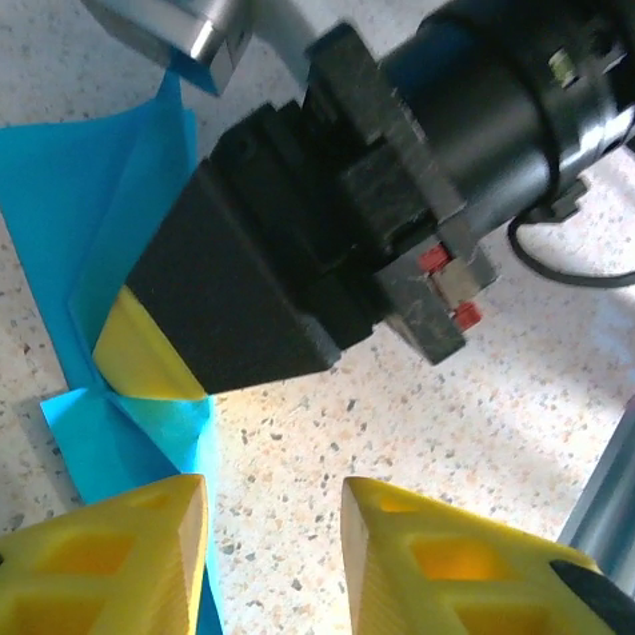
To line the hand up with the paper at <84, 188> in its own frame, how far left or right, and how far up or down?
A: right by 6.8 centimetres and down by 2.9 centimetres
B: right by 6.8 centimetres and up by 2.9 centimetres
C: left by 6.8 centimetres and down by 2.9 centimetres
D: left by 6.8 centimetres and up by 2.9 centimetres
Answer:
D
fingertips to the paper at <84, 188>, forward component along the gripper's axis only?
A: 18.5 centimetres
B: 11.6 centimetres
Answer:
B
